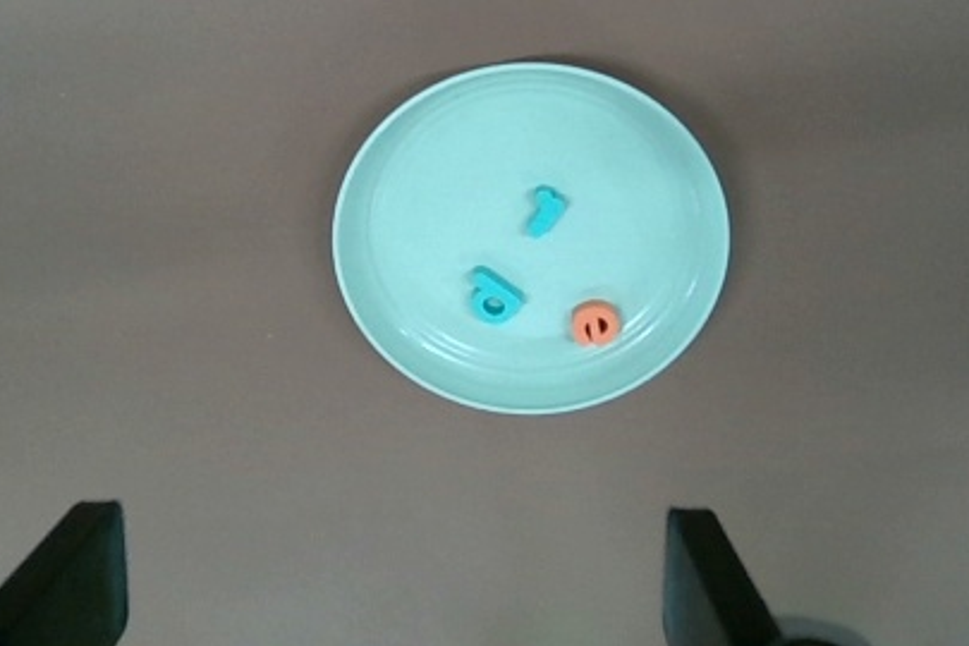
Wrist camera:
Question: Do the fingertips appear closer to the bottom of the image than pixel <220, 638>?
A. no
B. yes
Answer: A.

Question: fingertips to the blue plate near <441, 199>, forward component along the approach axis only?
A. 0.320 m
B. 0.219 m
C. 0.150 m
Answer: A.

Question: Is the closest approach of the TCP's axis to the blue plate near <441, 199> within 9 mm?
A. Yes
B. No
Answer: B.

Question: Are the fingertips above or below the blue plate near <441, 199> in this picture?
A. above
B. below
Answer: B.

